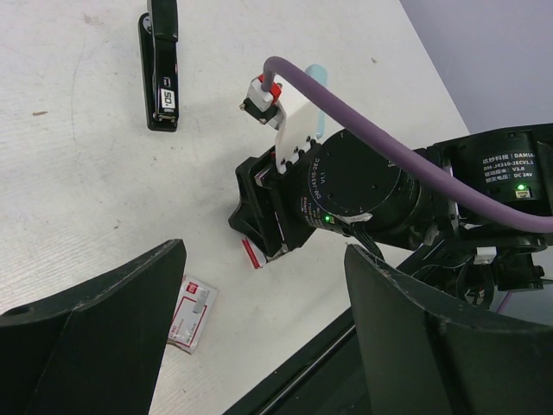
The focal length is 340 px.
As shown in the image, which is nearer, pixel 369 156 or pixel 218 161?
pixel 369 156

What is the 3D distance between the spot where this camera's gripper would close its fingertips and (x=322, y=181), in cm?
7.3

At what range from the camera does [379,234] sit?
9.15 inches

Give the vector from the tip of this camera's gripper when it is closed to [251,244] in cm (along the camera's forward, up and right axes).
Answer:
(23.8, -2.0, -2.1)

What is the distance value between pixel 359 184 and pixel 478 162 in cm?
8.6

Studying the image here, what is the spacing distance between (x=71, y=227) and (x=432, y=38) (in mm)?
772

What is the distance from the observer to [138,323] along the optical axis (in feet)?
0.34

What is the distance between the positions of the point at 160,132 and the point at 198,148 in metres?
0.04

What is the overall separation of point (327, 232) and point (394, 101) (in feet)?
1.00

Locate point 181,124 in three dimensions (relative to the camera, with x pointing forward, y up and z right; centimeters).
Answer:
(39.4, 10.0, -10.9)

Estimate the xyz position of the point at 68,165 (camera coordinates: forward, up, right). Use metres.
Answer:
(0.326, 0.044, -0.199)

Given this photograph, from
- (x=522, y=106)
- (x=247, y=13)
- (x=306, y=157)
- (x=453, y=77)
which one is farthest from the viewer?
(x=453, y=77)

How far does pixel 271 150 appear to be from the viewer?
287 mm

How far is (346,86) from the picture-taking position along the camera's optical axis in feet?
1.81

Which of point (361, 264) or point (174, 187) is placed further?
point (174, 187)

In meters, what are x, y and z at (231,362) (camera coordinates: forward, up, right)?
(0.352, -0.158, -0.045)

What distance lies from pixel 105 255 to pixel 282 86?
0.23 metres

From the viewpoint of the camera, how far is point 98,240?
322mm

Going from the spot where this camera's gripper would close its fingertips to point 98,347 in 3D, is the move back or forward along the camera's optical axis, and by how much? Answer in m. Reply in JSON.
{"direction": "back", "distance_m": 0.069}

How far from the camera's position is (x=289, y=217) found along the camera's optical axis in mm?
302

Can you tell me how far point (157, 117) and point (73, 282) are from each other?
0.591 ft

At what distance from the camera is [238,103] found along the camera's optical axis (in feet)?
1.44

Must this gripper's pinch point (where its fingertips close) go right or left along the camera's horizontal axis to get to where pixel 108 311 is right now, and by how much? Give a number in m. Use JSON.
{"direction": "left", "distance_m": 0.037}

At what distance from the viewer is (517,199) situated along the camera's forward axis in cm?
19.5

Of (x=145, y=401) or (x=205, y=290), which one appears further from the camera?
(x=205, y=290)

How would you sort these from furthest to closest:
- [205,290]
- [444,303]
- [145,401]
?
[205,290], [145,401], [444,303]

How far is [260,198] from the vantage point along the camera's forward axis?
0.962 feet
